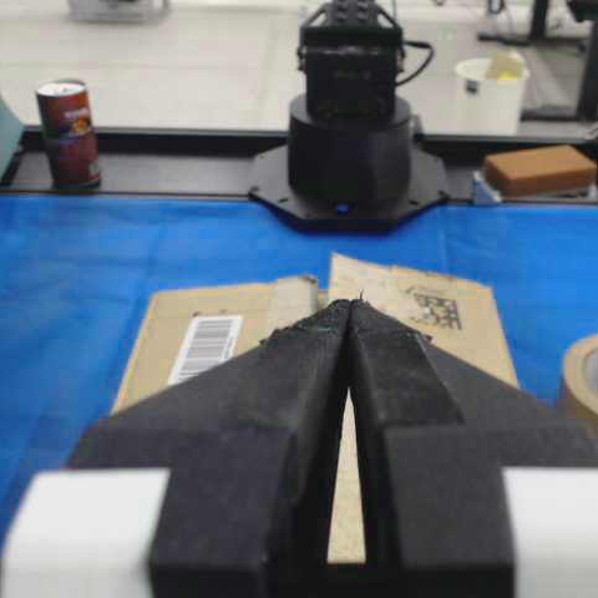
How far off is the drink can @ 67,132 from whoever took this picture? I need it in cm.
82.4 cm

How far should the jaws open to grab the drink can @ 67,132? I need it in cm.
5.2 cm

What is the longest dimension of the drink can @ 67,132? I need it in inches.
4.5 in

